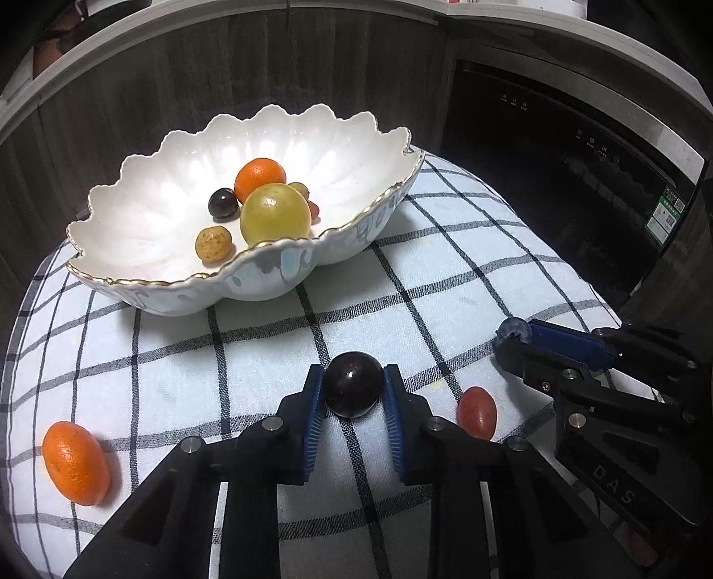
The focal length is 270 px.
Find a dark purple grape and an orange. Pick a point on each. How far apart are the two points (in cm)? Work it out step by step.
Dark purple grape: at (352, 382), depth ≈ 10.7 cm
Orange: at (261, 171), depth ≈ 18.5 cm
Difference in the image plane ≈ 15.1 cm
Depth difference = 18.5 − 10.7 = 7.8 cm
Distance = √(difference in the image plane² + depth difference²) = √(15.1² + 7.8²) = 17.0 cm
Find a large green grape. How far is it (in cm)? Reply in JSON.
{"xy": [276, 212], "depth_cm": 15.2}
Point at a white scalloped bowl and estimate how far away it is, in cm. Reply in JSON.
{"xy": [134, 242], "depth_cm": 17.1}
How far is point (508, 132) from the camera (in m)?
0.421
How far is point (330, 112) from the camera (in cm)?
24.3
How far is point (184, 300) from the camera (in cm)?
10.3
